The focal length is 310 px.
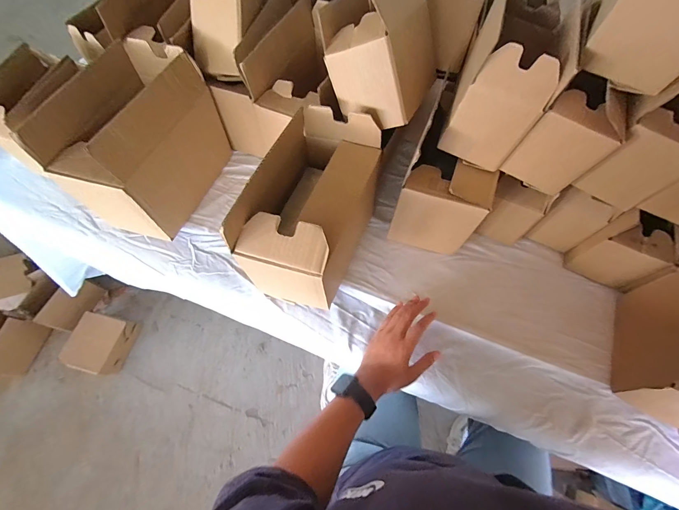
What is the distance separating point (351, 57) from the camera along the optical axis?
15.99 inches

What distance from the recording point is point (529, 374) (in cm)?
50.1

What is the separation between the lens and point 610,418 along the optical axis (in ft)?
1.592

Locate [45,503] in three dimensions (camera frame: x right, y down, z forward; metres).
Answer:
(-0.871, 0.733, 0.917)

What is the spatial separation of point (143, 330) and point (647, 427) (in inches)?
53.61

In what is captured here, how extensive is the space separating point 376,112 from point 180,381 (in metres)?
1.083

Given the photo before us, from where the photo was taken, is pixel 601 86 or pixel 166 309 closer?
pixel 601 86

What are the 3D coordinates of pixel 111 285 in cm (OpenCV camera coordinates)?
(-88.7, 11.9, 120.5)

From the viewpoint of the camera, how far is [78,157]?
470 millimetres

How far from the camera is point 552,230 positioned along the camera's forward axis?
0.561 m

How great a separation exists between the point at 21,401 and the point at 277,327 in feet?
3.785

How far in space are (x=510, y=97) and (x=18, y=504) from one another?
156.3cm

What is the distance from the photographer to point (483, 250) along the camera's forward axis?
0.599m

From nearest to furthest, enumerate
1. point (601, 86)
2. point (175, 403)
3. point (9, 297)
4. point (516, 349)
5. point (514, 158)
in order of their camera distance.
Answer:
point (601, 86) < point (514, 158) < point (516, 349) < point (175, 403) < point (9, 297)

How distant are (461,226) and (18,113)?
2.346ft

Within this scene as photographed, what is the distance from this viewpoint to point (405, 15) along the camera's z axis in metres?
0.479

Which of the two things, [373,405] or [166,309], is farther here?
[166,309]

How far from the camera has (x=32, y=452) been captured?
0.989 metres

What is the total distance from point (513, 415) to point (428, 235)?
0.319 metres

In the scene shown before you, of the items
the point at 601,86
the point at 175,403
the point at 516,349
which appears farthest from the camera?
the point at 175,403

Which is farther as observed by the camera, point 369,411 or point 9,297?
point 9,297

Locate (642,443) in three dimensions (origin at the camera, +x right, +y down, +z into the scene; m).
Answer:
(0.469, 0.292, 0.480)

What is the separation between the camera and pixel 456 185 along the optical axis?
17.96 inches
